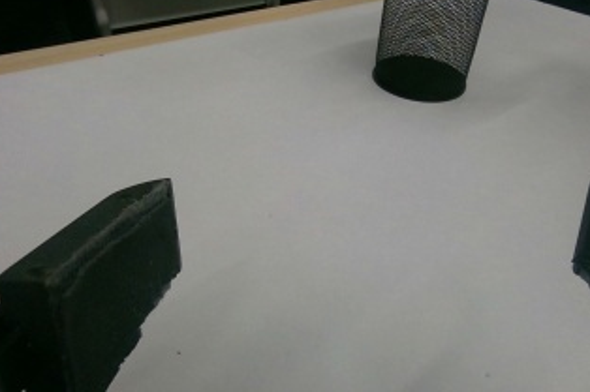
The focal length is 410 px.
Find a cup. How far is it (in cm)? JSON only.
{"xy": [434, 2], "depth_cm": 28.7}
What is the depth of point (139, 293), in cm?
7.1
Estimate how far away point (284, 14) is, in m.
0.550
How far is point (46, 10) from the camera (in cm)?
119.2
